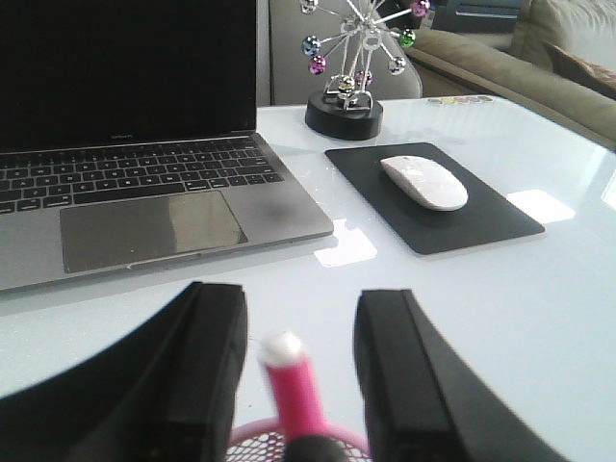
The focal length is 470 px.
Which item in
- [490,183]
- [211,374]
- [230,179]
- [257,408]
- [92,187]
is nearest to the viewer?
[211,374]

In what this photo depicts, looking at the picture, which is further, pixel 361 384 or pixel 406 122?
pixel 406 122

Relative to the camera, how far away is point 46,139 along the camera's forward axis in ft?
1.585

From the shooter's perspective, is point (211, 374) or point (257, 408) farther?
point (257, 408)

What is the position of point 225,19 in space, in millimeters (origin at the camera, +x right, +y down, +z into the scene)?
(-89, -204, 511)

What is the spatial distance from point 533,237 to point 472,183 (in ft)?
0.341

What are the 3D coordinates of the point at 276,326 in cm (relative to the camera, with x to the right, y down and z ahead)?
(-2.3, 8.3, 33.6)

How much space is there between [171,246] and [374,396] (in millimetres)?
319

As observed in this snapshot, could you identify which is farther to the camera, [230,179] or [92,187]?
[230,179]

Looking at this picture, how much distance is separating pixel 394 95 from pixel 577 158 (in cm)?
31.3

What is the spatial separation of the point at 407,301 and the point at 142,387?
0.189ft

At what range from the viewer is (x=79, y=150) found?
483 millimetres

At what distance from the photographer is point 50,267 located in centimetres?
34.3

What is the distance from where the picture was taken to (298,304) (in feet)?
1.169

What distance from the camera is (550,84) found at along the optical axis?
49.59 inches

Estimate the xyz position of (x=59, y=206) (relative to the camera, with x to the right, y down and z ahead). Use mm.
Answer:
(-211, -3, 403)

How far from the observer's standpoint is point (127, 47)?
0.480 m

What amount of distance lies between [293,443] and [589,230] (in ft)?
1.609

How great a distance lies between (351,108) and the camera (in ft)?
2.061

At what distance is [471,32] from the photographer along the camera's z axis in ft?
6.128

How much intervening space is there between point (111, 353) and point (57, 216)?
356mm

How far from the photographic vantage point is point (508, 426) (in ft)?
0.230

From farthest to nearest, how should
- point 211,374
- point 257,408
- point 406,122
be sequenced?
point 406,122 > point 257,408 > point 211,374
